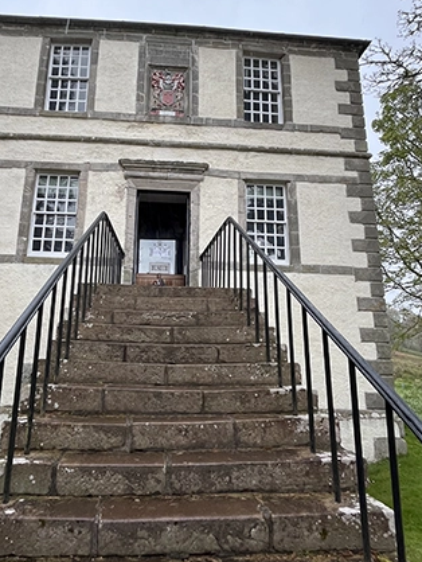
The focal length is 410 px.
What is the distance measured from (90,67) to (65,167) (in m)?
2.38

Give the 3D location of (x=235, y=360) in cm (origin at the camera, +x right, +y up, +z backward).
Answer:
(22, -74, -401)

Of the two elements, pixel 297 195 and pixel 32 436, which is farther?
pixel 297 195

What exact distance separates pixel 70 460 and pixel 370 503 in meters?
1.78

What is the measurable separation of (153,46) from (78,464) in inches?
340

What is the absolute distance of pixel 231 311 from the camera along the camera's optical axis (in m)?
4.91

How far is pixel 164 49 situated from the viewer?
859cm

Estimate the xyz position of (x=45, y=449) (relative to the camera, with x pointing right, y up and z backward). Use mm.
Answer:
(-1113, -1115, -2784)

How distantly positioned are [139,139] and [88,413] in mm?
6304

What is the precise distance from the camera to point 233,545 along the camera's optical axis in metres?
2.25

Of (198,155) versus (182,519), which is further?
(198,155)

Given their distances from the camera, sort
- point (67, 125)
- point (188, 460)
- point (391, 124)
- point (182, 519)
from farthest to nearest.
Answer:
1. point (391, 124)
2. point (67, 125)
3. point (188, 460)
4. point (182, 519)

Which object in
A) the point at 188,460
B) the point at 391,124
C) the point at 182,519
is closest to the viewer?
the point at 182,519

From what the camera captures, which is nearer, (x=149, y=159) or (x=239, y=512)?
(x=239, y=512)

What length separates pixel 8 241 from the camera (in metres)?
7.34

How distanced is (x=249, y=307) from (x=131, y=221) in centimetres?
404

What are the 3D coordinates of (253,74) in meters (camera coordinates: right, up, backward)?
(0.94, 4.64, -9.04)

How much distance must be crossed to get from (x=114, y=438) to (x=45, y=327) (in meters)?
4.95

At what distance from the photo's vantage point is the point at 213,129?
8.46m

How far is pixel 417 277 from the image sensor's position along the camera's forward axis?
14.3 meters

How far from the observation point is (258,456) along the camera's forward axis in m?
2.84

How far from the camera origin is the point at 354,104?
354 inches

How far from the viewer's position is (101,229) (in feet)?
20.2
